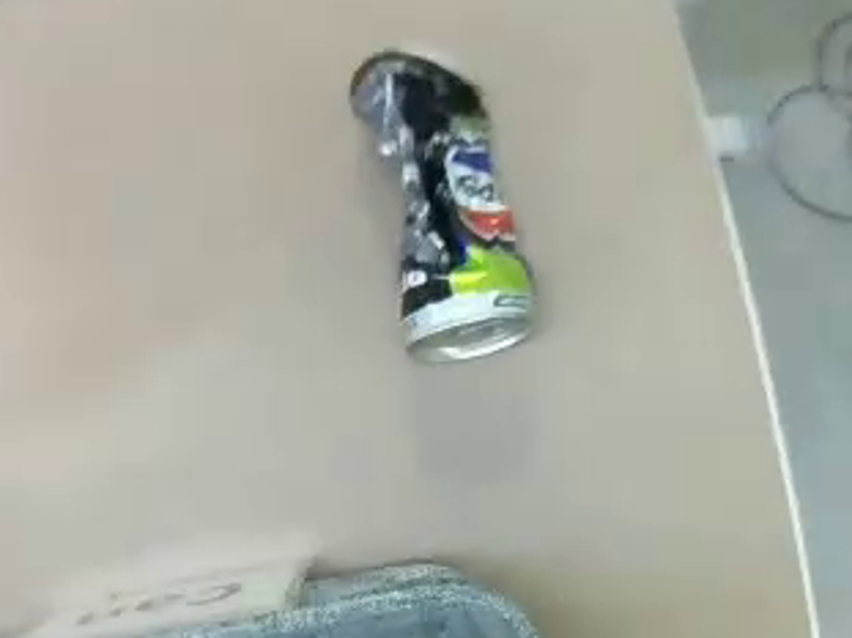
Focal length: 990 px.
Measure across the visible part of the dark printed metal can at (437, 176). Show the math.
Actual size: about 12.9 cm
Endpoints: (409, 52), (479, 354)
Size in pixels = sqrt((479 - 409)^2 + (354 - 52)^2) = 310 px
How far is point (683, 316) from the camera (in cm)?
42.4
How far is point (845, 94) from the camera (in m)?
1.333
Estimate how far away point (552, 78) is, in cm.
43.3
